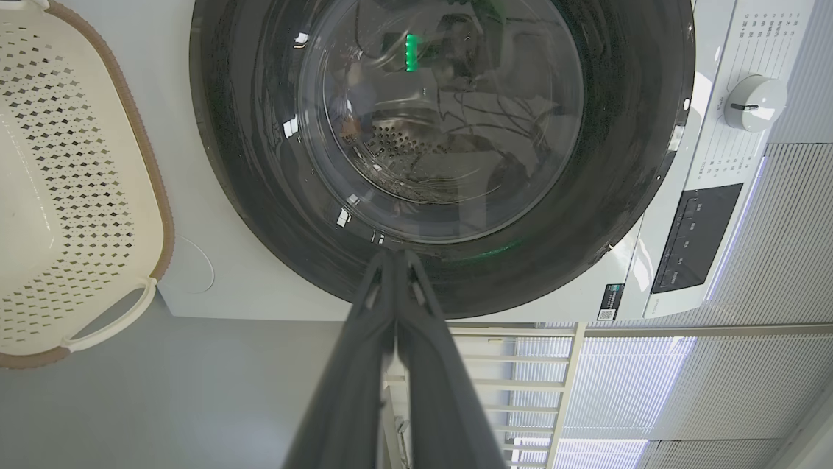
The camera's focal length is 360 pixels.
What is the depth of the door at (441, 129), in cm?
32.6
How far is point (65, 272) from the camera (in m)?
0.373
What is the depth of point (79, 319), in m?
0.320
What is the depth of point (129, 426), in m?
0.473
